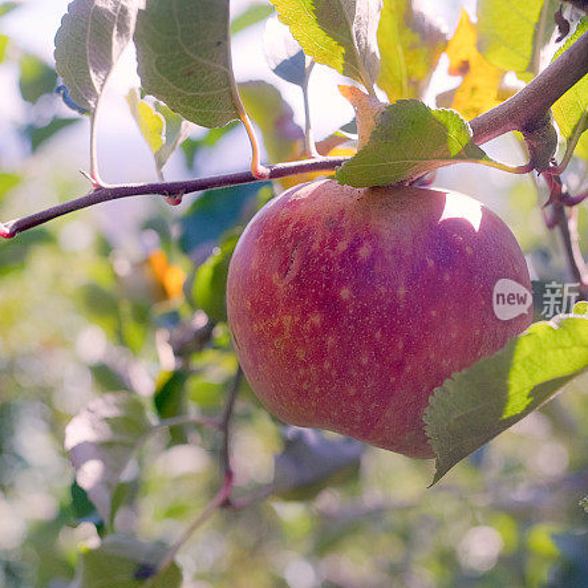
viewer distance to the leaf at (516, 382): 245 mm
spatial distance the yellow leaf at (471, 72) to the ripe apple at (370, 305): 101 mm
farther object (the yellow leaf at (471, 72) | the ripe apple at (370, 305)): The yellow leaf
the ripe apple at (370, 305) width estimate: 81 mm
